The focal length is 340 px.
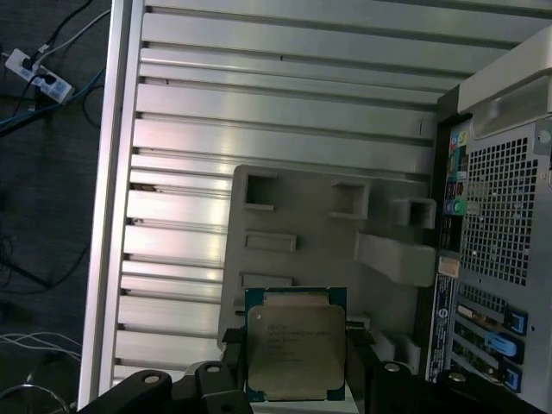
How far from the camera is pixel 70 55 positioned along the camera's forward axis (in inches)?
45.61

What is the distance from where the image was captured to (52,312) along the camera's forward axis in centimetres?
117.7

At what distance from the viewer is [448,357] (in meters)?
0.36

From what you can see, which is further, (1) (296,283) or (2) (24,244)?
(2) (24,244)

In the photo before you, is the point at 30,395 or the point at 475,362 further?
the point at 30,395

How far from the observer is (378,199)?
37.5cm

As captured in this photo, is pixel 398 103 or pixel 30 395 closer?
pixel 398 103

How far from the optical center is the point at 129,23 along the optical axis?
1.231 ft

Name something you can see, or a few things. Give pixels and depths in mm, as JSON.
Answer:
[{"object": "grey fixture plate", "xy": [327, 241], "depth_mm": 374}, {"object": "cpu", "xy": [295, 352], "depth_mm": 144}]

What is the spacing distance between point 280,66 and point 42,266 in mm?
1187

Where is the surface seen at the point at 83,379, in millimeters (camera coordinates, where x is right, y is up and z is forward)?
(-215, -188, 377)

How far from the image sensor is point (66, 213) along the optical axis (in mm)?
1163

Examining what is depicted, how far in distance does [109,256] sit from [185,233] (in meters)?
0.09

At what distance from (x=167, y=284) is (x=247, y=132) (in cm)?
19.1

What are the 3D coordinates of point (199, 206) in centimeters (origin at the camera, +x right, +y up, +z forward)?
(-8.4, 0.5, 37.7)

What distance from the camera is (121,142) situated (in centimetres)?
37.4

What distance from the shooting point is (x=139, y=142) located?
375mm

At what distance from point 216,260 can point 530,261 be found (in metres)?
0.28
